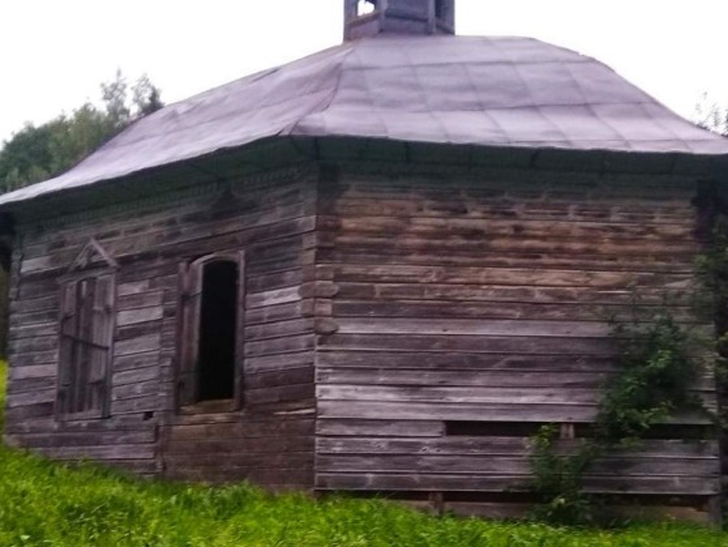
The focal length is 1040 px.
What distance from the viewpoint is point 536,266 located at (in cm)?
1040

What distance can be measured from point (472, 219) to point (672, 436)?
291 centimetres

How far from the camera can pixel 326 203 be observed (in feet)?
34.4

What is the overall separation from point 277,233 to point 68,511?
409 centimetres

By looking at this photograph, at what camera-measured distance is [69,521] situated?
7.00 metres

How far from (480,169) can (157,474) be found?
469cm

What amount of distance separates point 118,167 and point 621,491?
22.5ft

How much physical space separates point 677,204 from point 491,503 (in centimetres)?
362

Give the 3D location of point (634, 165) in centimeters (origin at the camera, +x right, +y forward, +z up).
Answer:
(274, 1049, 110)

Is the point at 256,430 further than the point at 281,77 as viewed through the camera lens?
No

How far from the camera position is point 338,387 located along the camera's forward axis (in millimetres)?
9983

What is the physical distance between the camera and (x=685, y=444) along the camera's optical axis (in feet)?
32.5

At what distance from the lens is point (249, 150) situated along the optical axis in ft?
35.2

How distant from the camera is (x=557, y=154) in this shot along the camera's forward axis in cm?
1030

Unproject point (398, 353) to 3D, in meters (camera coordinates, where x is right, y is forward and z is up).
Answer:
(0.34, 10.11, -0.77)

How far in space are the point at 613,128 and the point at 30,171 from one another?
123 feet

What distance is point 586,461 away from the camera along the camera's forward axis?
961 cm

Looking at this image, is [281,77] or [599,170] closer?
[599,170]

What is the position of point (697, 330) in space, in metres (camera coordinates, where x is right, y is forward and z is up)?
(3.31, 10.15, -0.57)

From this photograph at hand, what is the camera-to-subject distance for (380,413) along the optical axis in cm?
994
